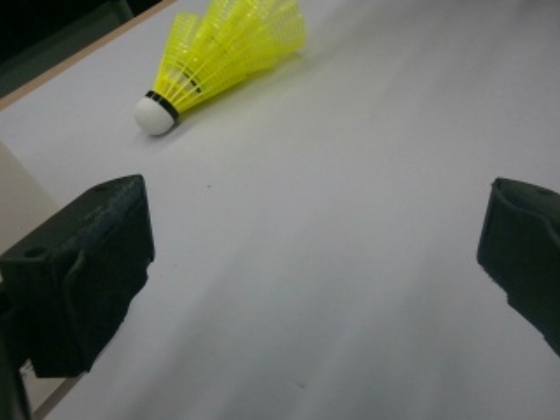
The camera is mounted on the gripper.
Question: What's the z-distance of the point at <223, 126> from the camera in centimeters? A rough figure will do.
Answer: about 26cm

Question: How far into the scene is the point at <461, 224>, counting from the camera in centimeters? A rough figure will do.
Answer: about 16cm

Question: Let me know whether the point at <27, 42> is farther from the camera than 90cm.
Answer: yes

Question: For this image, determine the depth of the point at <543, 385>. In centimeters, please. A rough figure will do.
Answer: about 11cm

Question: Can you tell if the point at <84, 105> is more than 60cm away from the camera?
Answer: no

